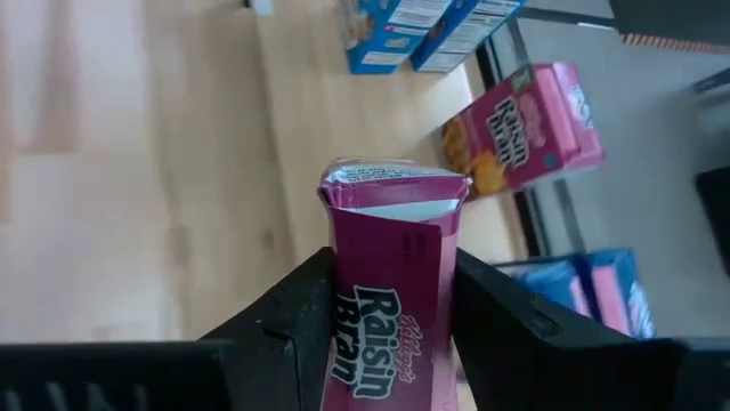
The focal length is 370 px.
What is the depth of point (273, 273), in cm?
31.0
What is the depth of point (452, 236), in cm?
8.7
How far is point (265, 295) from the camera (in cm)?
7.4
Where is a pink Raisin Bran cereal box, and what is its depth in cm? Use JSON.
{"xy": [520, 137], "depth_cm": 25.2}
